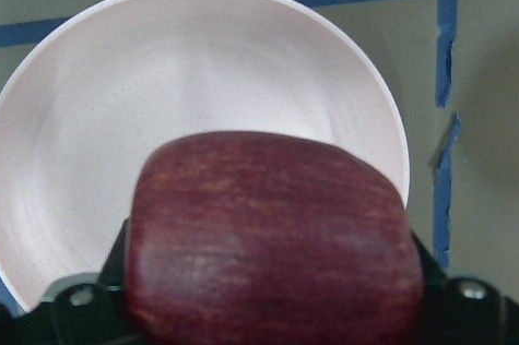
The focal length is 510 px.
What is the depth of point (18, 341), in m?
0.102
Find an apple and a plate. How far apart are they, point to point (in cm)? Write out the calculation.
Apple: pixel (273, 263), depth ≈ 10.6 cm
Plate: pixel (162, 63), depth ≈ 24.0 cm
Gap across the image ≈ 6.8 cm
Depth gap = 24.0 - 10.6 = 13.4 cm
Total distance = √(gap across the image² + depth gap²) = √(6.8² + 13.4²) = 15.0 cm
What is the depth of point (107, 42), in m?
0.227
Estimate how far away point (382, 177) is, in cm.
12.9
